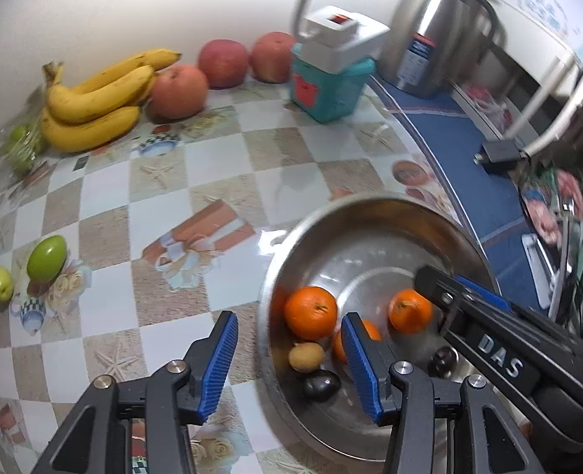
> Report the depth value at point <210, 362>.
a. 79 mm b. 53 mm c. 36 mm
a. 79 mm
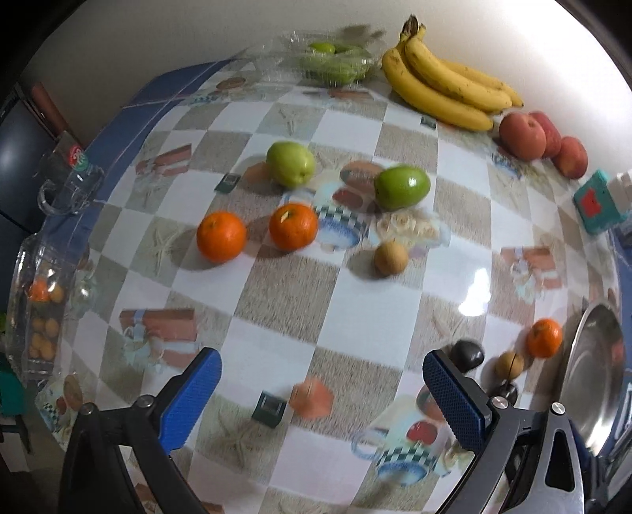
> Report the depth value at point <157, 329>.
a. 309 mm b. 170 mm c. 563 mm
b. 170 mm
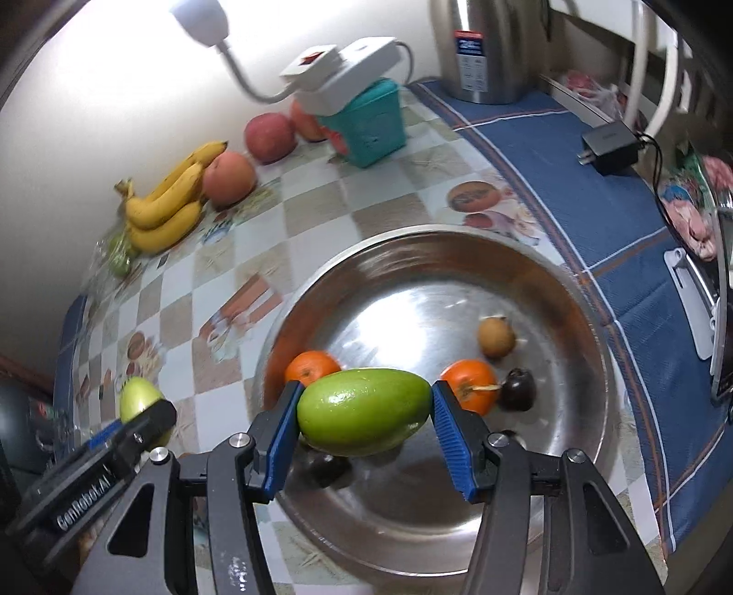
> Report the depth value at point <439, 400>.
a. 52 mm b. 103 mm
b. 103 mm
